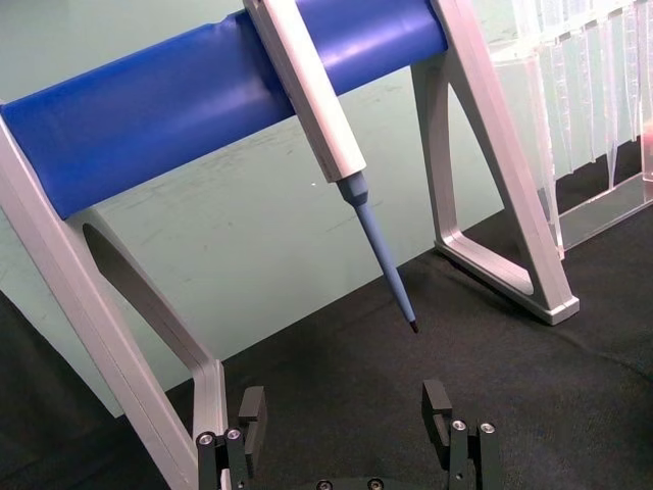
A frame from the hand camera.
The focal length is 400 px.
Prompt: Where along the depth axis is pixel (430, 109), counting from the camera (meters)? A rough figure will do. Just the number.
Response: 0.34

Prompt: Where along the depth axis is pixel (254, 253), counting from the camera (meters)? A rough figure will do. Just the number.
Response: 0.71

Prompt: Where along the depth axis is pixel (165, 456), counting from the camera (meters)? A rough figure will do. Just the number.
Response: 0.25

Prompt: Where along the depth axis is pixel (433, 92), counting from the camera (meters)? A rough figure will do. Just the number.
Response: 0.33

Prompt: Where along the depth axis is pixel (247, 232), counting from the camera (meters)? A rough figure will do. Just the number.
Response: 0.69

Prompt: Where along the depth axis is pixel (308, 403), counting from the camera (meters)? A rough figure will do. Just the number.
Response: 0.32

